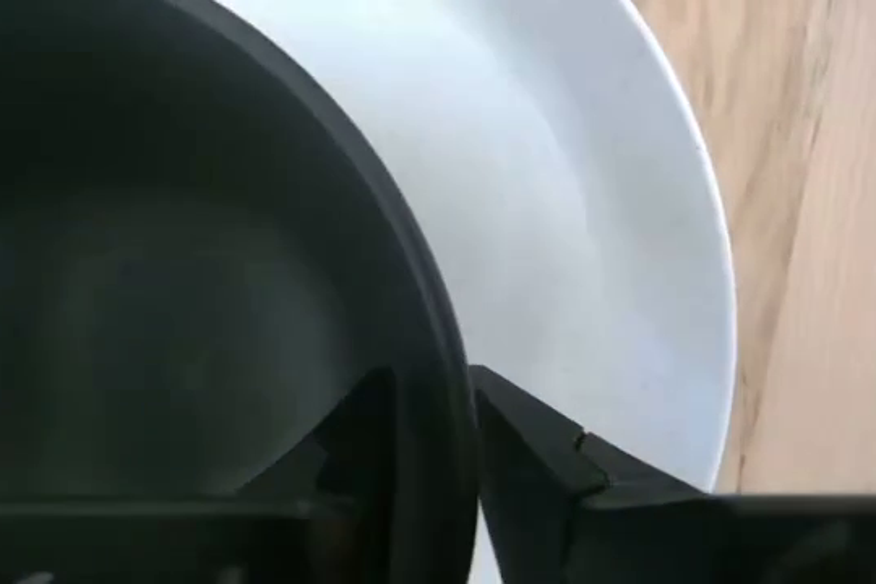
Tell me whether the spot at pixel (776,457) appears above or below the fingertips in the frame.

below

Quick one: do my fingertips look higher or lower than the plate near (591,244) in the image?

lower

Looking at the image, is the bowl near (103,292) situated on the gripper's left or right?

left

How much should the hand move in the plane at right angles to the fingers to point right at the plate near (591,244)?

right by 4.3 centimeters, up by 2.1 centimeters

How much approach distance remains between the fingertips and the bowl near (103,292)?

around 3.2 centimeters

